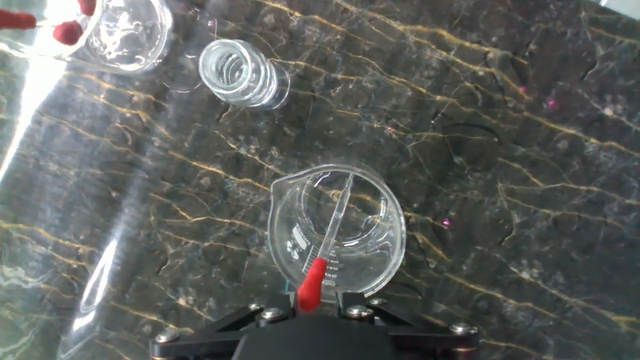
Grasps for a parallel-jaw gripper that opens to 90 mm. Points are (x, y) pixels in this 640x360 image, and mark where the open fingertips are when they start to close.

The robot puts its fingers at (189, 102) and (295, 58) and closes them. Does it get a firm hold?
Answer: Yes

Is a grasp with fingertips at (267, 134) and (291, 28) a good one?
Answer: No

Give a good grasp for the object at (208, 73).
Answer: [[224, 112], [259, 31]]

